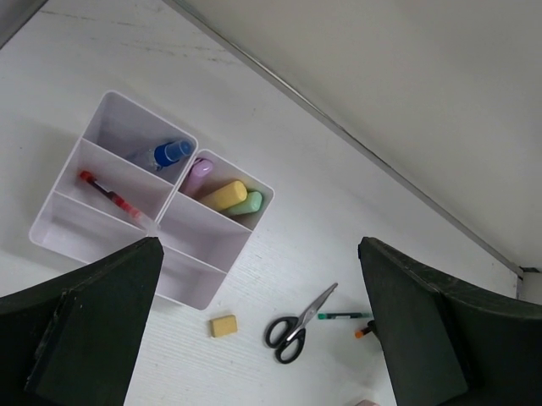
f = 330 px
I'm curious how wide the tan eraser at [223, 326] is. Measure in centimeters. 3.8
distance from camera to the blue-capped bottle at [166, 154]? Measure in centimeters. 33.9
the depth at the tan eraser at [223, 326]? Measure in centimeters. 43.7
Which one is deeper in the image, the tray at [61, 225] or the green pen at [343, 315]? green pen
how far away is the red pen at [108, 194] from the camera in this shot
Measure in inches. 14.0
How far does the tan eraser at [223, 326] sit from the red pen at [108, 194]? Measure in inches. 8.6
